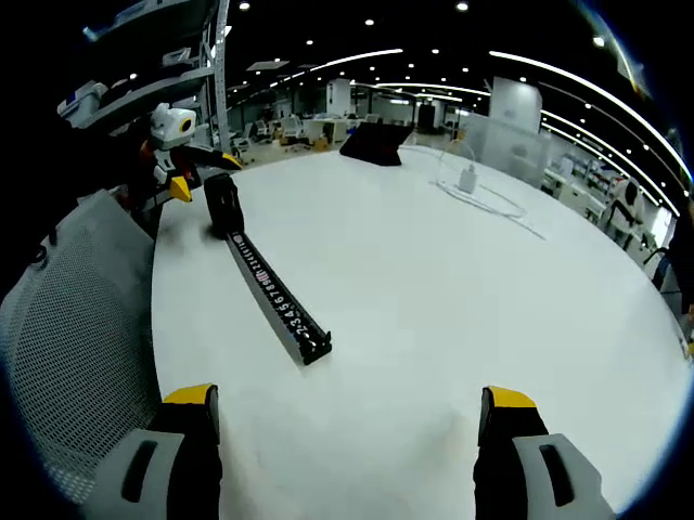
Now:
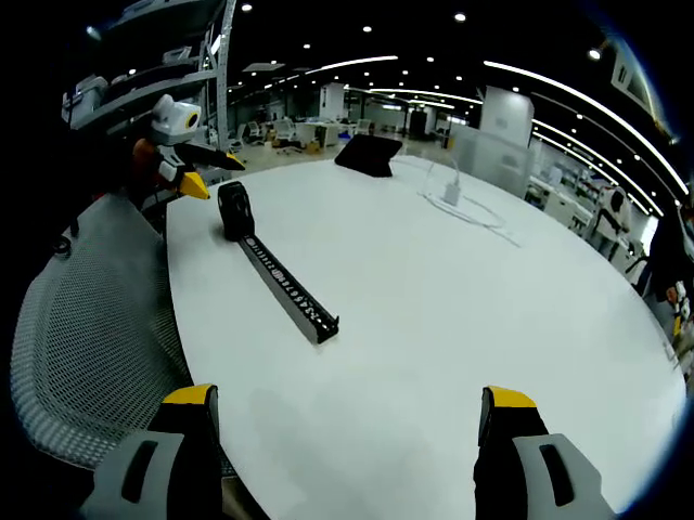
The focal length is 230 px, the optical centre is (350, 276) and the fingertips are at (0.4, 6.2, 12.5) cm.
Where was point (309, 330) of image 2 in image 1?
[294, 349]
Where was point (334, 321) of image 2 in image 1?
[325, 336]
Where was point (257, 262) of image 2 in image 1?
[242, 263]
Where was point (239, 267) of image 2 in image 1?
[224, 267]
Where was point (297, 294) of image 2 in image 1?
[283, 300]
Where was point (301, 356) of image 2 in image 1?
[287, 377]
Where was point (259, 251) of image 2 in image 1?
[246, 250]
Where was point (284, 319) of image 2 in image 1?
[267, 331]
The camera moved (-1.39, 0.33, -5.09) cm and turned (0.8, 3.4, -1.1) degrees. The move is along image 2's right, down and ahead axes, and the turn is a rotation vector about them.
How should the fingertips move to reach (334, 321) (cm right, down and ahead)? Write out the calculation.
Match in image 1: (325, 336)
Lens distortion: small
Corrected for the turn = (325, 336) rotated by (-0.8, -3.4, 1.1) degrees = (310, 339)
Shift in x = 310 - 334 = -24 px
Pixels from centre = 310 - 350 = -40 px
Depth = (focal length · move right - pixels from centre · move ahead) / shift = (230 · (-1.39) - (-40) · (-5.09)) / (-24) = (-319.7 - 203.6) / (-24) = -523.3 / (-24) = 21.8 cm
Right of the camera = (x - centre x) · depth / focal length = (334 - 350) · 21.8 / 230 = -1.5 cm
Down from the camera = (y - centre y) · depth / focal length = (321 - 276) · 21.8 / 230 = 4.3 cm
Offset = (right, down, depth) - fingertips = (-1.5, 4.3, 21.8) - (0.4, 6.2, 12.5) = (-1.9, -1.9, 9.3) cm
If I closed now, would that point be between the fingertips? no
